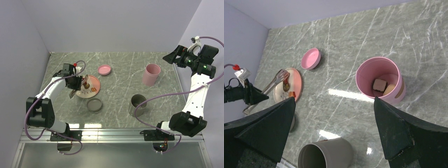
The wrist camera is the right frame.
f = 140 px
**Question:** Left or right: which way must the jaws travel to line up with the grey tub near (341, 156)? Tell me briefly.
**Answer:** It's right for the grey tub near (341, 156).

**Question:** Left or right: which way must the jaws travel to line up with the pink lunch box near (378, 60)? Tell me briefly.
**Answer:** It's right for the pink lunch box near (378, 60).

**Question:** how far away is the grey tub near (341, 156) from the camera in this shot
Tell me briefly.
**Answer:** 40.6cm from the camera.

